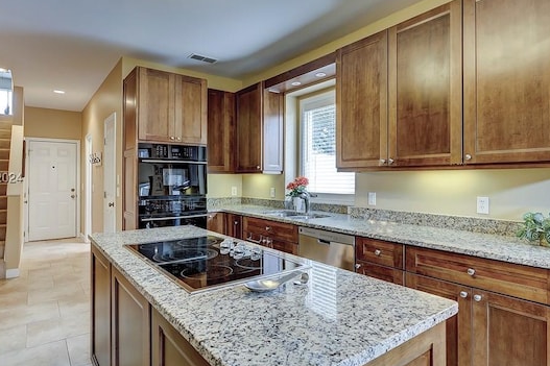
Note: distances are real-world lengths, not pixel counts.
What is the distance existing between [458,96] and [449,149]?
0.34m

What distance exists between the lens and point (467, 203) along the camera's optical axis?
7.95 feet

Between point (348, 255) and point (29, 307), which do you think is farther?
point (29, 307)

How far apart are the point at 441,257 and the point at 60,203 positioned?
293 inches

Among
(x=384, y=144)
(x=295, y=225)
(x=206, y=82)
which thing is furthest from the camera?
(x=206, y=82)

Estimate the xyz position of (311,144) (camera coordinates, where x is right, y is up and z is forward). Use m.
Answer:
(0.44, 0.47, 4.07)

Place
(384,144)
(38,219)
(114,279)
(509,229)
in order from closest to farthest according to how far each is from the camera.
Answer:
(114,279)
(509,229)
(384,144)
(38,219)

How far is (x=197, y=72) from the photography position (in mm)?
4529

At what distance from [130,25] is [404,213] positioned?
2.96 m

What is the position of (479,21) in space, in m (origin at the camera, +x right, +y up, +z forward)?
(1.25, 0.99, 2.06)

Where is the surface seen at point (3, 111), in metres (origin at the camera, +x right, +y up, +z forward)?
(-5.46, 1.45, 6.81)

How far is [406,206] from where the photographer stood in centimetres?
282

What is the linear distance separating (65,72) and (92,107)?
4.61 feet

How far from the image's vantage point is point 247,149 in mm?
4220

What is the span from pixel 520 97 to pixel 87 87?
552 centimetres

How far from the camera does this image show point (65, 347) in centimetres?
261

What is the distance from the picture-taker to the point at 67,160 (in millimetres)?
7103

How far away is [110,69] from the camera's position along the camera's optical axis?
14.3 feet

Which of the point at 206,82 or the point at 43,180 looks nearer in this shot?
the point at 206,82

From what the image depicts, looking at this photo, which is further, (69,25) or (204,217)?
(204,217)

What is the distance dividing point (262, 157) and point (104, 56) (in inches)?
85.4

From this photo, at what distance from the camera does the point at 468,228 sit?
7.81 feet

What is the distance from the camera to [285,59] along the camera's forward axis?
4054 mm
